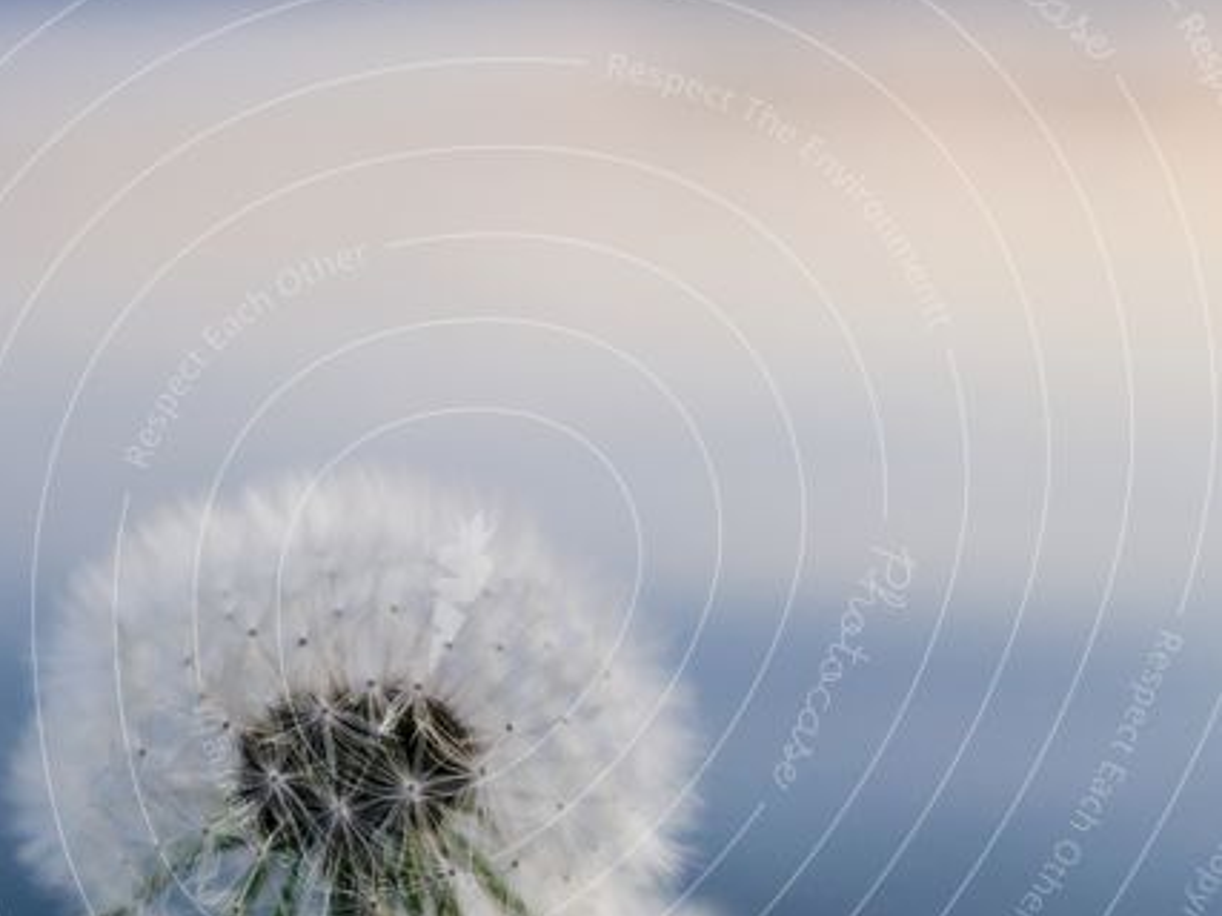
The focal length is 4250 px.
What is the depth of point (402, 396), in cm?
31.3
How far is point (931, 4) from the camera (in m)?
0.313
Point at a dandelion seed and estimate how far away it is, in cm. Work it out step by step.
Location: (336, 757)
Edge pixels: (15, 768), (685, 739)
Size in pixels = √((685 - 15)² + (768 - 739)²) = 671 px
True size ≈ 4.8 cm
Distance from the camera = focal length · true size / size in pixels = 4250 · 4.8 / 671 = 30.4 cm
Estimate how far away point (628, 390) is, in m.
0.315
